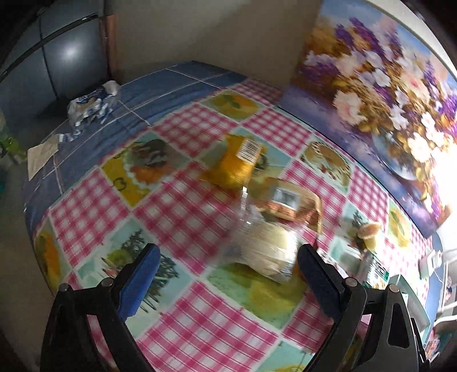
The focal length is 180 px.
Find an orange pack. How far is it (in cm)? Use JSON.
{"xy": [240, 163], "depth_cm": 21.7}
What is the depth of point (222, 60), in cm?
47.7
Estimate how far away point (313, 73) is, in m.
0.283
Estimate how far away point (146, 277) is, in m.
0.086
